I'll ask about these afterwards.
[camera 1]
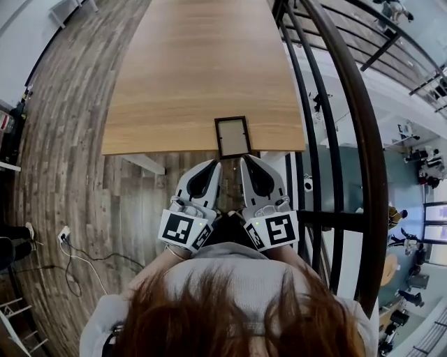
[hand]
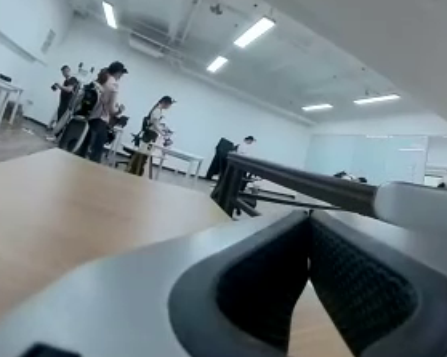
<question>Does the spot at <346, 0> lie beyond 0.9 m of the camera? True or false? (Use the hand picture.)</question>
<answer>True</answer>
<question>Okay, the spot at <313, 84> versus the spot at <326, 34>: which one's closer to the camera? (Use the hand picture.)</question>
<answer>spot at <326, 34></answer>
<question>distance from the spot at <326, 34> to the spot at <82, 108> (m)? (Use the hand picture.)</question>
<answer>2.84</answer>
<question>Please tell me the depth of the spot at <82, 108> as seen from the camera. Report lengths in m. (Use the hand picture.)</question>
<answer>2.84</answer>
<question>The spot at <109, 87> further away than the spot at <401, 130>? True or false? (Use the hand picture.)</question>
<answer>False</answer>
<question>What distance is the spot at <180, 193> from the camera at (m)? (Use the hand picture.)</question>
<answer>1.34</answer>
